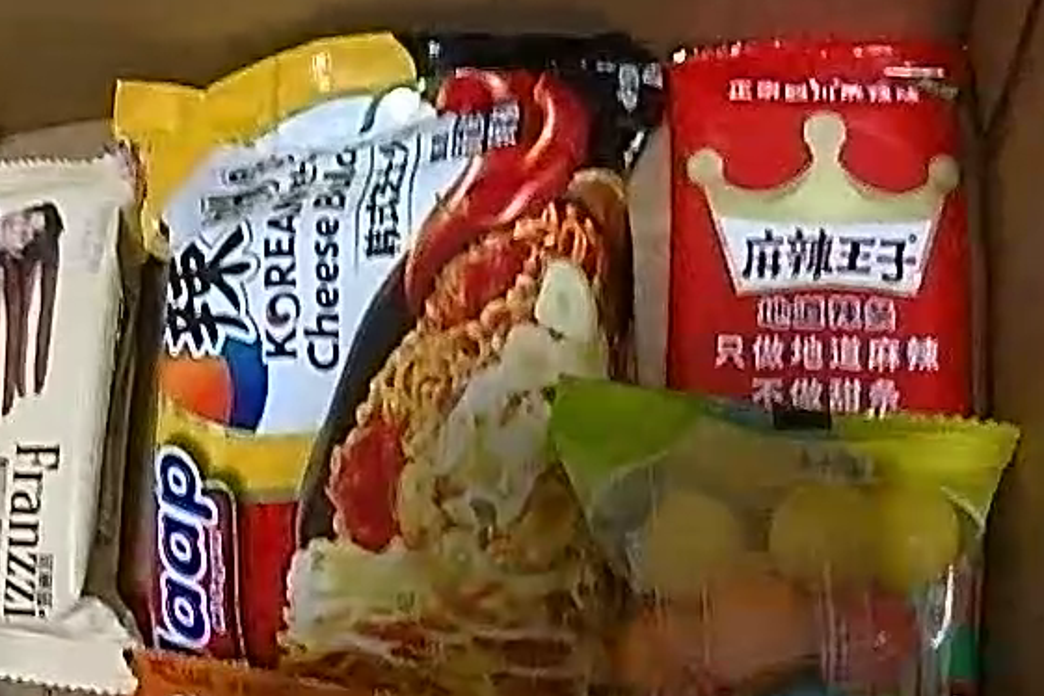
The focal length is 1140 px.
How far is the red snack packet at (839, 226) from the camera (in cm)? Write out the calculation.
True size ≈ 5.7 cm
Edge pixels: (672, 226), (968, 226)
Apparent size = 968 − 672 = 296 px
Depth = focal length × true size ÷ apparent size = 1140 × 5.7 ÷ 296 = 22.0 cm
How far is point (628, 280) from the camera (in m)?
0.210
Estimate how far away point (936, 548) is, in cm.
17.9
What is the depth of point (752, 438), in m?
0.180
